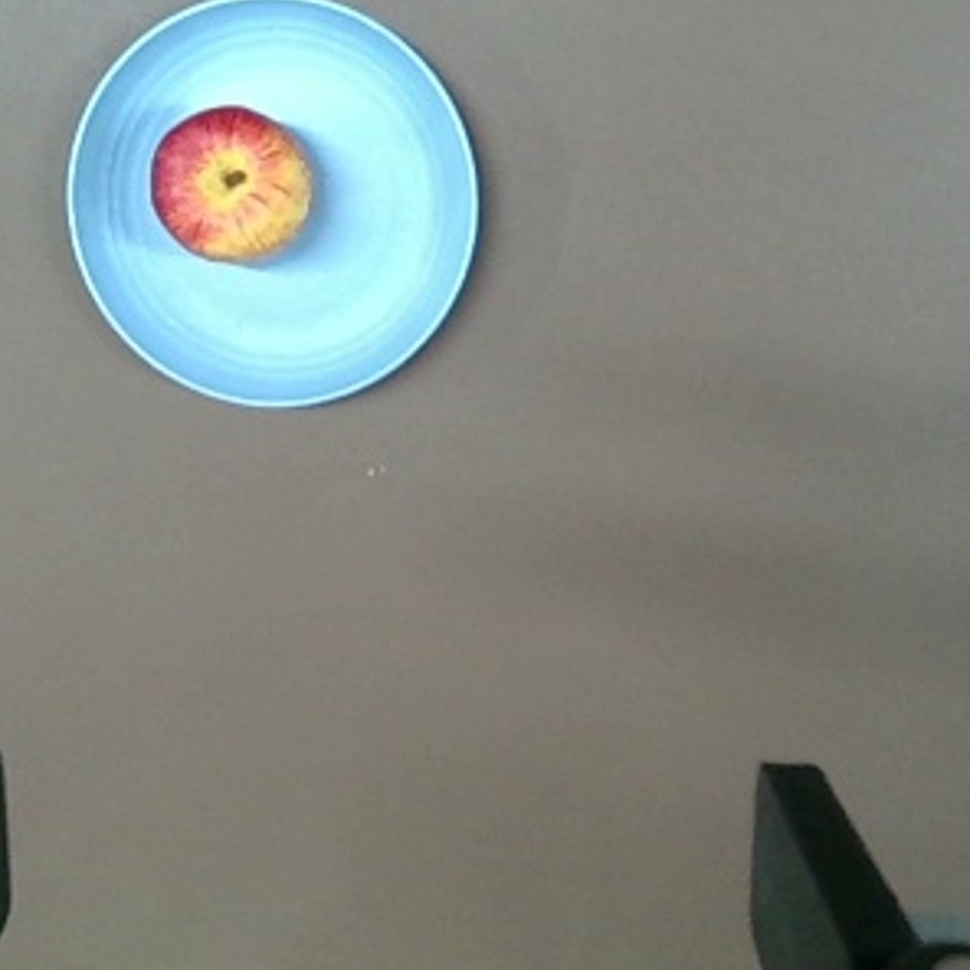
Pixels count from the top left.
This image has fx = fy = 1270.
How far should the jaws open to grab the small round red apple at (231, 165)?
0.071 m
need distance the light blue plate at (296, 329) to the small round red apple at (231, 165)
0.100 m
